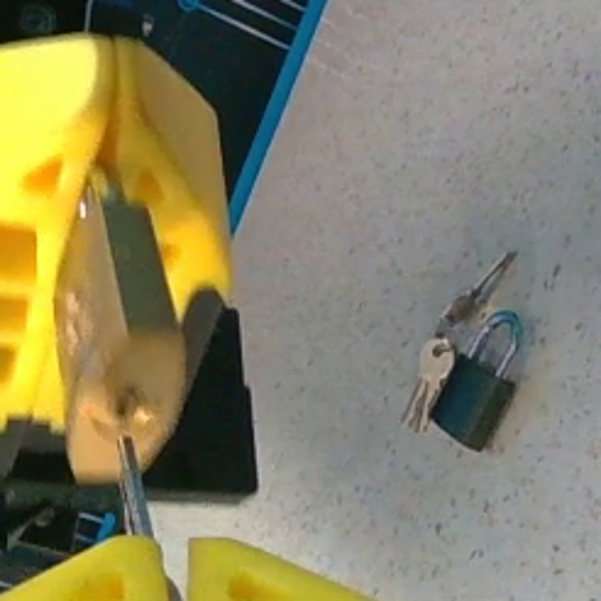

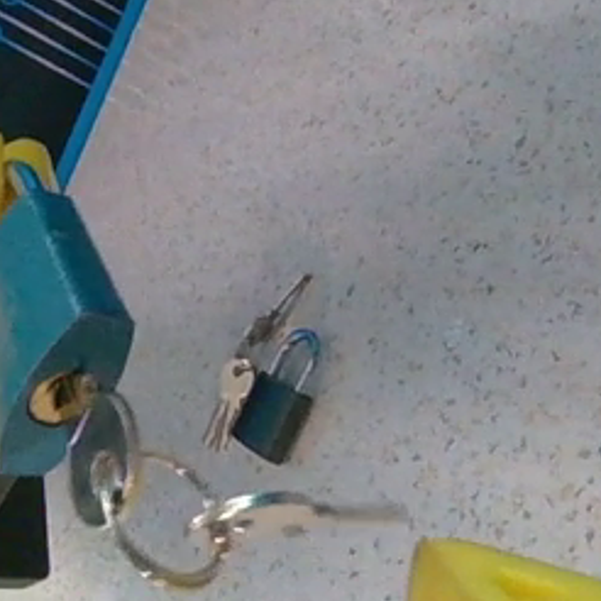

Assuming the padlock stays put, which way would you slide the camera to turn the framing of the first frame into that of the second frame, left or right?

Right.

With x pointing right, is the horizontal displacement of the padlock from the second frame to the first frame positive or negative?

Positive.

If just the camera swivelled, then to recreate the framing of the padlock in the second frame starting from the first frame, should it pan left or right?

Right.

